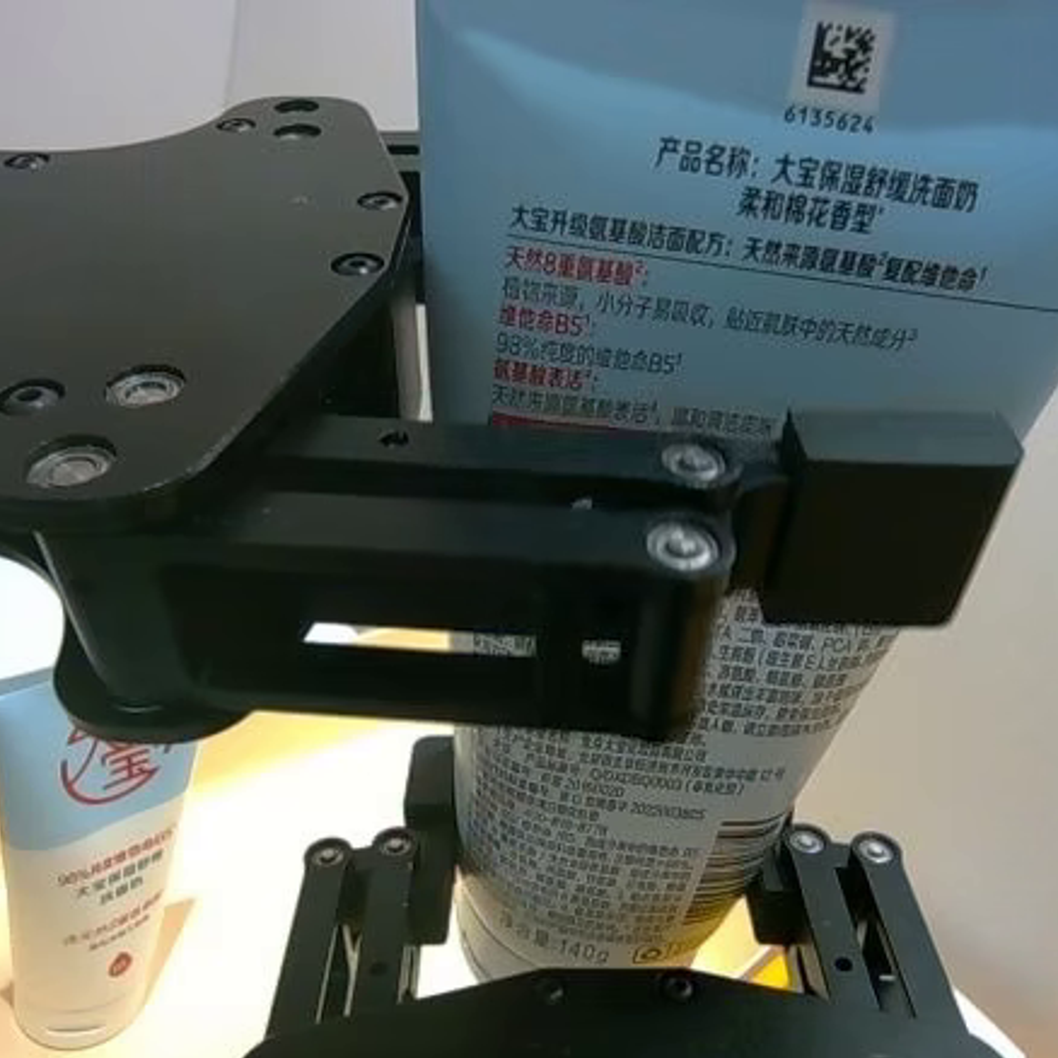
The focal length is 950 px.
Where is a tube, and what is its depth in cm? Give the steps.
Position in the image: (88, 807)
Edge pixels: (6, 865), (171, 848)
Size in the image = √((171 - 6)² + (865 - 848)²) = 166 px
True size ≈ 5.3 cm
Distance = focal length × true size / size in the image = 950 × 5.3 / 166 = 30.3 cm
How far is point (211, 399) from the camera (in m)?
0.079
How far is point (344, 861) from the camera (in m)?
0.147
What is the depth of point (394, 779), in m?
0.523
